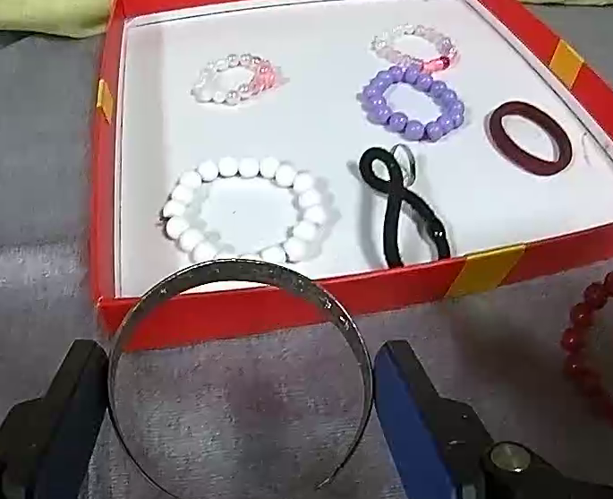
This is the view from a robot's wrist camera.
pixel (478, 112) depth estimate (m):
0.284
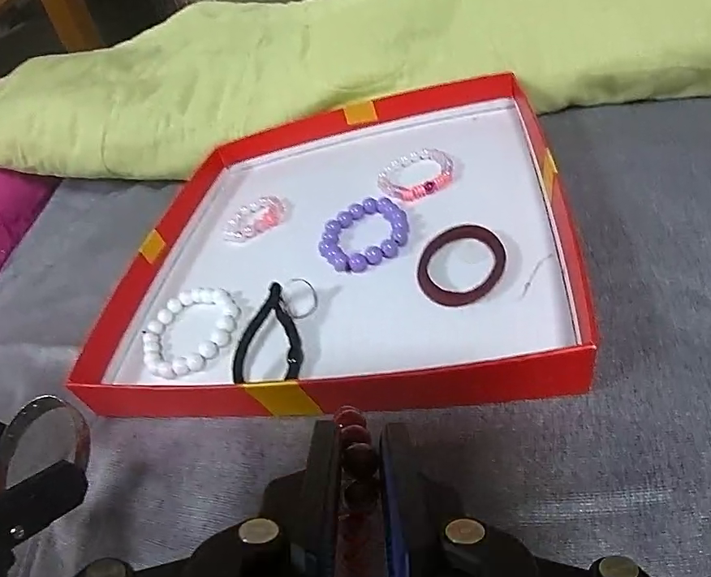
the tray seen at (428, 378) depth estimate (m):
0.181
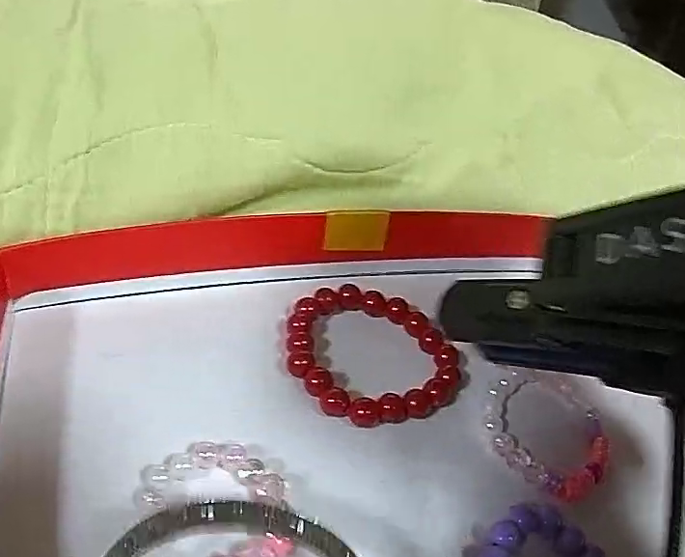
pixel (480, 15) depth estimate (m):
0.335
